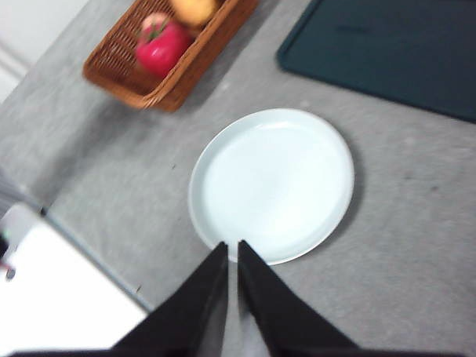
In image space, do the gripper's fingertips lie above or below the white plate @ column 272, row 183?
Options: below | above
below
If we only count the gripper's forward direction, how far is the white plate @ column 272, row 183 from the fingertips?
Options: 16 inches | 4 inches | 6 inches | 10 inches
10 inches
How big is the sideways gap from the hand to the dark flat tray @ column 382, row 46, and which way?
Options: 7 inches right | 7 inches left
7 inches right
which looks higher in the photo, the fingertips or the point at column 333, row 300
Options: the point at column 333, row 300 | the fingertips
the fingertips
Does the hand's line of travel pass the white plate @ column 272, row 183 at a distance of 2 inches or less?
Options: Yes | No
No
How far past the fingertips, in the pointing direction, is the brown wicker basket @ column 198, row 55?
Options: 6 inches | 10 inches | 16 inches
16 inches
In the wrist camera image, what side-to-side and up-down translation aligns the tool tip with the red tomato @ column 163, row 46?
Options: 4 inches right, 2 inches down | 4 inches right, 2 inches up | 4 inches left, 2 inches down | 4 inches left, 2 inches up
4 inches left, 2 inches up
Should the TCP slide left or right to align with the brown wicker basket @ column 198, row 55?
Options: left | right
left
